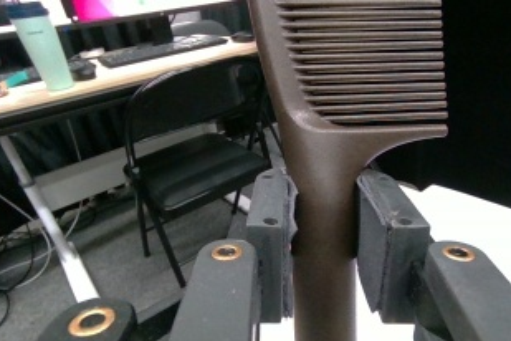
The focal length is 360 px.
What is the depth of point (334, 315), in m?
0.107
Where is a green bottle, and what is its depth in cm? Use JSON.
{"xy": [37, 53], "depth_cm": 87.1}
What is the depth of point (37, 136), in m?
1.534
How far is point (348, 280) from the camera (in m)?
0.107
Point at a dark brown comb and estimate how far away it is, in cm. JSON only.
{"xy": [336, 166], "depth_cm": 9.8}
